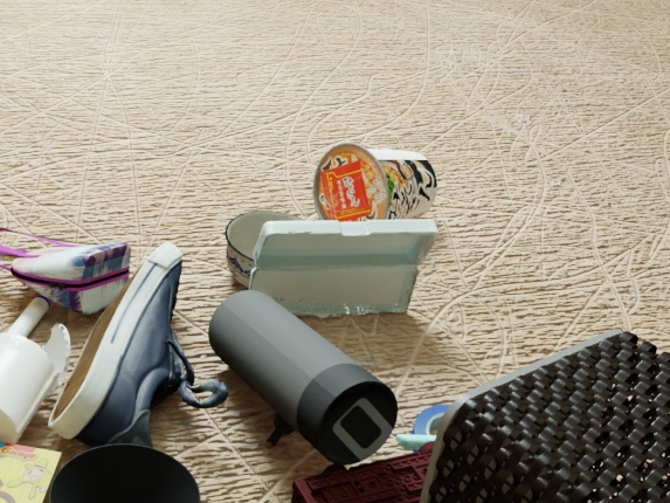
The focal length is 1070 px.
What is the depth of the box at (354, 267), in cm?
117.4
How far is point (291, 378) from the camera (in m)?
0.97
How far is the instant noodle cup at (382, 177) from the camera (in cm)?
135.5
